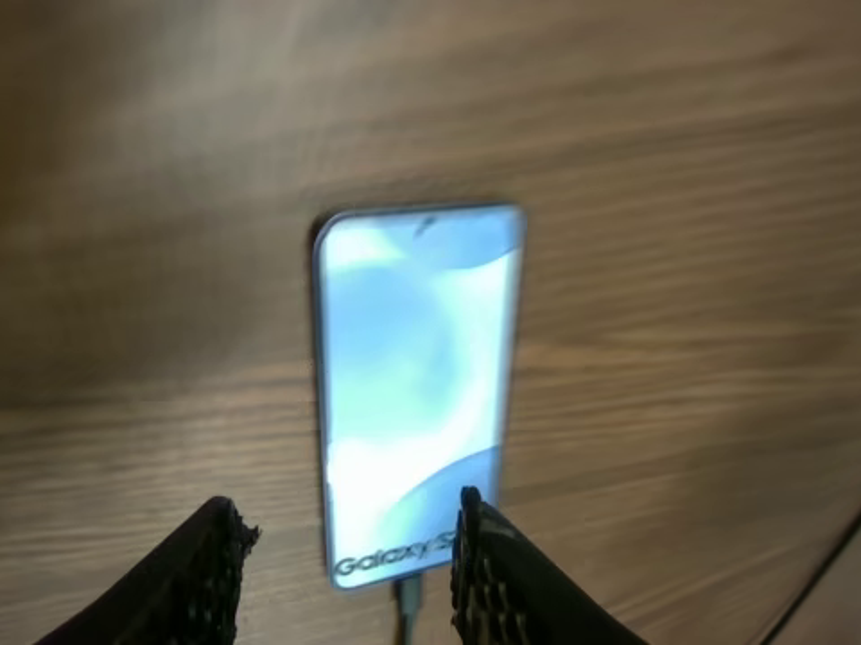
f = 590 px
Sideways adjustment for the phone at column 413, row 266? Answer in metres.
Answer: right 0.020
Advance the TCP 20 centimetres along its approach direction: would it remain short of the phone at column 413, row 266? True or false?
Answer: False
